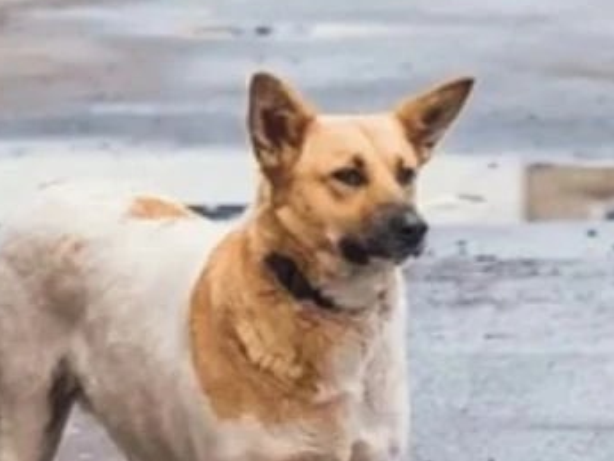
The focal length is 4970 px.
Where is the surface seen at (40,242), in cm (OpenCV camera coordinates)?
(-44, 2, 810)

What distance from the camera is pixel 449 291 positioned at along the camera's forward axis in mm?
12414

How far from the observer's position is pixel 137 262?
7938 millimetres

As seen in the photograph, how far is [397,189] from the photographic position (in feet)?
24.6

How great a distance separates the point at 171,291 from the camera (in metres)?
7.83

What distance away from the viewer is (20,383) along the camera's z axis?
8.11 meters

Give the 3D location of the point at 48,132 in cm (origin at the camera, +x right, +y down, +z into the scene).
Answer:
(-80, -30, 1536)

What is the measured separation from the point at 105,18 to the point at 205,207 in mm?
5414

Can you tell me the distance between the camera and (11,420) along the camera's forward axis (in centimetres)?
812

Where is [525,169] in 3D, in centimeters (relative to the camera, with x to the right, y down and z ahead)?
(64, -18, 1460)

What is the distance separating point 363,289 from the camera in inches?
298

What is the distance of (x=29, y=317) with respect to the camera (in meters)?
8.09

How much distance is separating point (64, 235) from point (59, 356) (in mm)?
198

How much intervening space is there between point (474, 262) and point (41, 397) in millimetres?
4796

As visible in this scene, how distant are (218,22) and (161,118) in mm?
3000

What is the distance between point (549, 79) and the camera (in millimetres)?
16740
